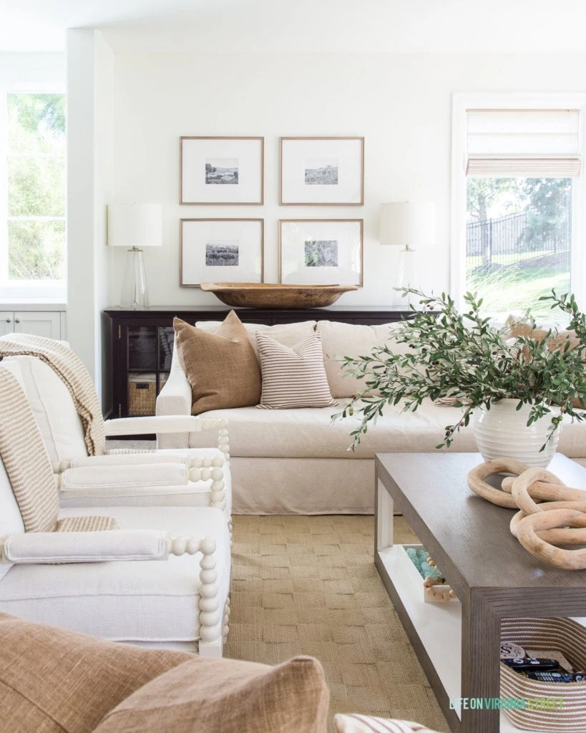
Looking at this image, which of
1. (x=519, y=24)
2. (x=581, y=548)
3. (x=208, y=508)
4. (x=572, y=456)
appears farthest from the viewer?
(x=519, y=24)

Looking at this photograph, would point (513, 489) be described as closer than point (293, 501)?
Yes

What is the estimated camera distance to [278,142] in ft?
18.3

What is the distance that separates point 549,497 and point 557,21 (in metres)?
3.92

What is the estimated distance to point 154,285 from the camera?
5652mm

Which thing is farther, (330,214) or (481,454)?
(330,214)

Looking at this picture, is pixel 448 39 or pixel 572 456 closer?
pixel 572 456

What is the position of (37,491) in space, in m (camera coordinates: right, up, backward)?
(-0.61, -0.30, -1.87)

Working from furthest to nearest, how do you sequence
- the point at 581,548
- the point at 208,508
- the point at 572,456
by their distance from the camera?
the point at 572,456 → the point at 208,508 → the point at 581,548

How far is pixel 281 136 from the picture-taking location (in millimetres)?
5574

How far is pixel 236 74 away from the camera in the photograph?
18.1ft

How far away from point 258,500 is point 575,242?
3559 mm

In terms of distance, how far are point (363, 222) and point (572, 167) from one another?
1577 millimetres

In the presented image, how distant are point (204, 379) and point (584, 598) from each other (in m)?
2.36

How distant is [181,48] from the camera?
5.41 metres

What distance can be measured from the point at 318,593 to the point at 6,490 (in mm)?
1235

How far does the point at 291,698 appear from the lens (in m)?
0.54

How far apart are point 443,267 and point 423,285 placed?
20 centimetres

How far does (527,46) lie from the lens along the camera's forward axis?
5.37 meters

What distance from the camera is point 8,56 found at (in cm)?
564

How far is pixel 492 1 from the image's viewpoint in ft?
14.8

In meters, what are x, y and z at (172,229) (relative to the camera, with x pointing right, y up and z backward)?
(-0.87, 0.99, -5.63)

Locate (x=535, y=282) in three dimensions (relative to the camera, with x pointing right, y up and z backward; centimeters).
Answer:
(182, 63, -582)
